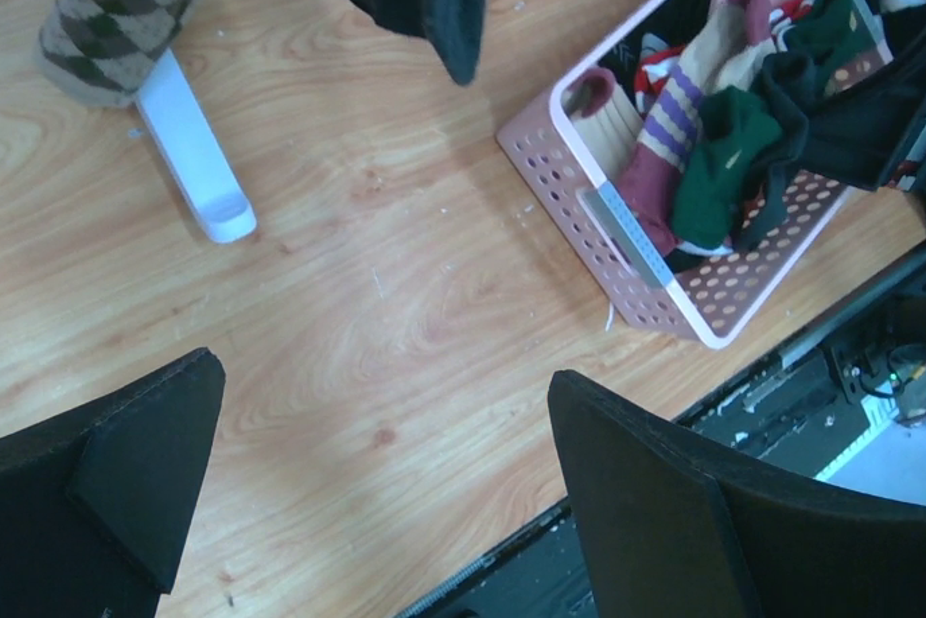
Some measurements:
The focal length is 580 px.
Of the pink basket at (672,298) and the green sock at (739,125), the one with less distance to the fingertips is the pink basket.
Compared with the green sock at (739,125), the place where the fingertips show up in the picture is lower.
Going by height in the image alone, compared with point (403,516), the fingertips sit higher.
